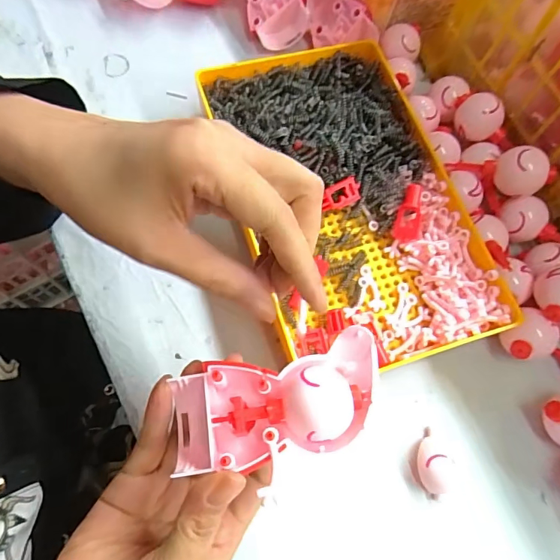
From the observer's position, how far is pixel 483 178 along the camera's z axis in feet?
1.037

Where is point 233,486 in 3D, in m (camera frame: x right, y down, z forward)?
(-0.020, 0.087, 0.180)

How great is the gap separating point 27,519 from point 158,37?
37.3 cm

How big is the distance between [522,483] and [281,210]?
241 millimetres

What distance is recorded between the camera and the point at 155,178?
167 mm

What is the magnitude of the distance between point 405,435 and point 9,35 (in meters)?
0.444

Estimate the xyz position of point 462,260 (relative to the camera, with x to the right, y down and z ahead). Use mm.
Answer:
(123, -13, 292)

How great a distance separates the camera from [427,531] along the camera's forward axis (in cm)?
25.7

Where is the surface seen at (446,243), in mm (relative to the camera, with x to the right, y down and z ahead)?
(111, -24, 288)

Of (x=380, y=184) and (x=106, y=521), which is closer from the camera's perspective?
(x=106, y=521)

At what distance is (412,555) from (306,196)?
219mm

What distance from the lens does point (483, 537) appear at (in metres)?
0.260

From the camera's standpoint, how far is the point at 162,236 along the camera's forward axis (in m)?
0.176

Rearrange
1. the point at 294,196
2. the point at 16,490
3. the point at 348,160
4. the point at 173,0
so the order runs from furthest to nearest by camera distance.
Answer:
the point at 173,0 → the point at 348,160 → the point at 16,490 → the point at 294,196

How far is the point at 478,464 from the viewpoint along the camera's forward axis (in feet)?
0.902

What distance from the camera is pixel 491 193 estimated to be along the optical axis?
31.8cm

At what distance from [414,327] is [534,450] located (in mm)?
111

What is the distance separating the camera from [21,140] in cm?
19.5

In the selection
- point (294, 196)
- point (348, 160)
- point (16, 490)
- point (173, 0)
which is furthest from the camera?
point (173, 0)

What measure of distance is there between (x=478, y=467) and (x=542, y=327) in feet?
0.323

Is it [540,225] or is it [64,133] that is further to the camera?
[540,225]

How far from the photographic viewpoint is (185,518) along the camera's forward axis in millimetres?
182

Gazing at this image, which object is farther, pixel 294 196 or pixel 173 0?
pixel 173 0
